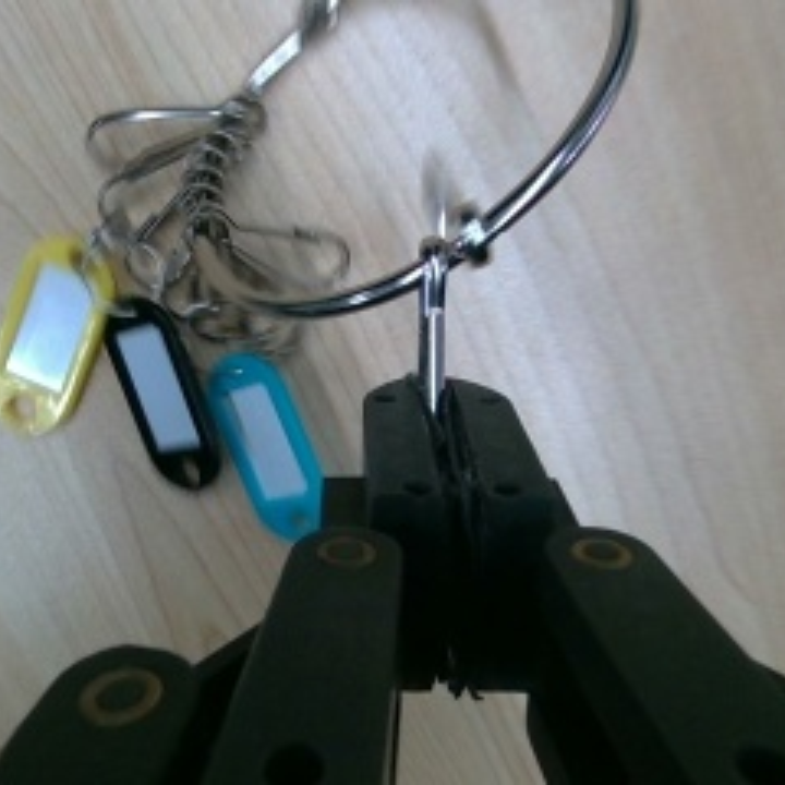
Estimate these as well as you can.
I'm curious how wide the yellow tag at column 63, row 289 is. 2.2 centimetres
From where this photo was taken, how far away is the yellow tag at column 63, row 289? 16.1 centimetres
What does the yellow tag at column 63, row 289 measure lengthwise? 4.7 centimetres
